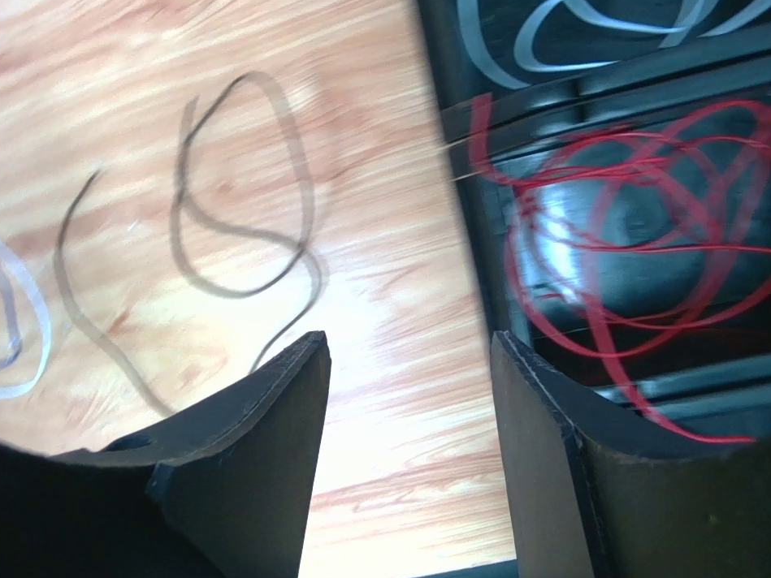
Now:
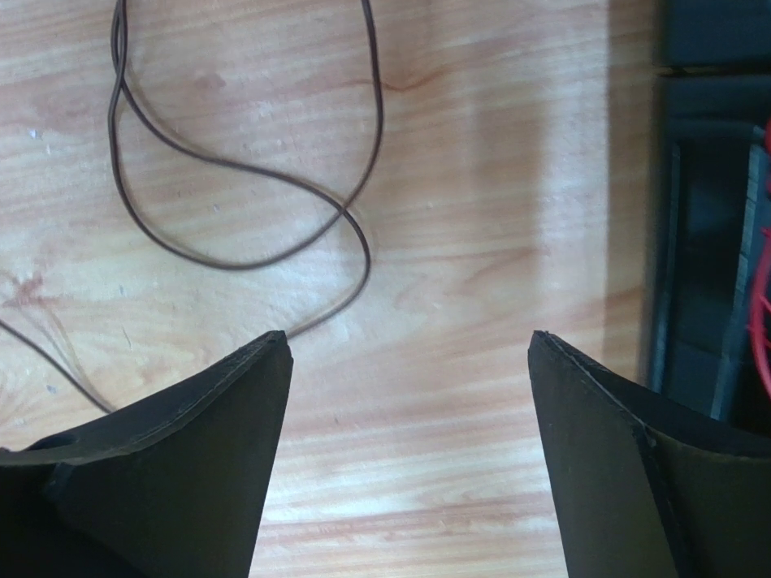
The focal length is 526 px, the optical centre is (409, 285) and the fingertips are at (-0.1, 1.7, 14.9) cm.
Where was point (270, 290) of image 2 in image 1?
[262, 307]
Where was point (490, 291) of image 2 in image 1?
[396, 296]
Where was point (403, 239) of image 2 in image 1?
[339, 266]
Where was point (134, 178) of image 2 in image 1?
[185, 245]
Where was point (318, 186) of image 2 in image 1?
[287, 239]
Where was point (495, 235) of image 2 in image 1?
[392, 259]
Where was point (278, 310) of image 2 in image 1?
[268, 321]
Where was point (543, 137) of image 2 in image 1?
[408, 198]
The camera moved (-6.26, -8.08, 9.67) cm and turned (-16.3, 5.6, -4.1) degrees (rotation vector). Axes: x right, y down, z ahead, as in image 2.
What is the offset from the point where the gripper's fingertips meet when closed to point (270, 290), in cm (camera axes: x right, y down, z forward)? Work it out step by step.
Same point in image 1: (262, 307)
Lens distortion: small
Corrected for the turn = (262, 307) rotated by (16.3, -5.6, 4.1) degrees = (203, 139)
Disparity in y = 139 - 290 = -151 px
Pixels from centre = 139 - 285 = -146 px
Depth = (focal length * move down - pixels from centre * move ahead) / disparity = (526 * (-8.08) - (-146) * 9.67) / (-151) = (-4250.08 - (-1411.82)) / (-151) = -2838.26 / (-151) = 18.8 cm
Right of the camera = (x - centre x) * depth / focal length = (270 - 409) * 18.8 / 526 = -5.0 cm
Down from the camera = (y - centre y) * depth / focal length = (290 - 285) * 18.8 / 526 = 0.2 cm
Offset = (right, down, depth) - fingertips = (-5.0, 0.2, 18.8) - (-0.1, 1.7, 14.9) = (-4.9, -1.5, 3.9) cm
Would the fingertips close on that exact spot? no
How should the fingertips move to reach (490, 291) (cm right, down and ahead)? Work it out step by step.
Same point in image 1: (396, 296)
Lens distortion: small
Corrected for the turn = (396, 296) rotated by (16.3, -5.6, 4.1) degrees = (347, 140)
Disparity in y = 140 - 291 = -151 px
Pixels from centre = 140 - 285 = -145 px
Depth = (focal length * move down - pixels from centre * move ahead) / disparity = (526 * (-8.08) - (-145) * 9.67) / (-151) = (-4250.08 - (-1402.15)) / (-151) = -2847.93 / (-151) = 18.9 cm
Right of the camera = (x - centre x) * depth / focal length = (490 - 409) * 18.9 / 526 = 2.9 cm
Down from the camera = (y - centre y) * depth / focal length = (291 - 285) * 18.9 / 526 = 0.2 cm
Offset = (right, down, depth) - fingertips = (2.9, 0.2, 18.9) - (-0.1, 1.7, 14.9) = (3.0, -1.5, 4.0) cm
Would the fingertips close on that exact spot? no
